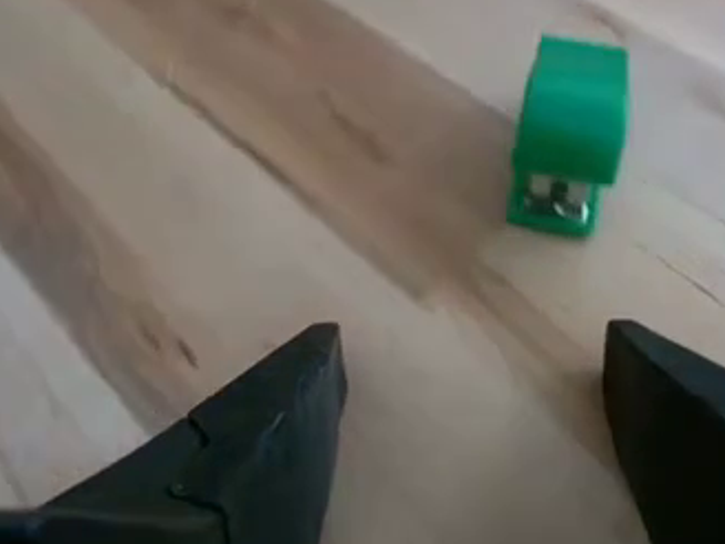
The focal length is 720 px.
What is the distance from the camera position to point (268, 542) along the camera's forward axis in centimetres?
7.1

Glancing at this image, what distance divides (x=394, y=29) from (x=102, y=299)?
0.07m

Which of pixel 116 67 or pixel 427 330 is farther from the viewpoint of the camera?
pixel 116 67

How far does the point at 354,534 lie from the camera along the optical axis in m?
0.09

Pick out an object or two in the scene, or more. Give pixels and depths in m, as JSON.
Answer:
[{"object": "small green plastic stapler", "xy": [571, 131], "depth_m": 0.101}]

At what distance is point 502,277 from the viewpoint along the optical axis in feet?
0.34

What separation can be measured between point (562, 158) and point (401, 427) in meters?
0.04

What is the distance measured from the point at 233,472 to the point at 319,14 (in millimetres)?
98

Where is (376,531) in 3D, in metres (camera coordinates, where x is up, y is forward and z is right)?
(-0.031, 0.088, 0.002)

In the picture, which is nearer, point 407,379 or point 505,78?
point 407,379

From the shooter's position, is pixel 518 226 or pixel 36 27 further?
pixel 36 27

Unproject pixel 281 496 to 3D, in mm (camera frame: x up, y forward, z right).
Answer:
(-23, 76, -8)

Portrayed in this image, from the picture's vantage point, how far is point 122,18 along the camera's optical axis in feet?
0.46

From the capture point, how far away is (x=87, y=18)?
14.0 cm

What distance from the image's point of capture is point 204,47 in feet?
0.44

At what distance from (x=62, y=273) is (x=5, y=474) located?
2.9 cm

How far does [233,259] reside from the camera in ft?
0.36

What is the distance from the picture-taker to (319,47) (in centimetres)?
13.2
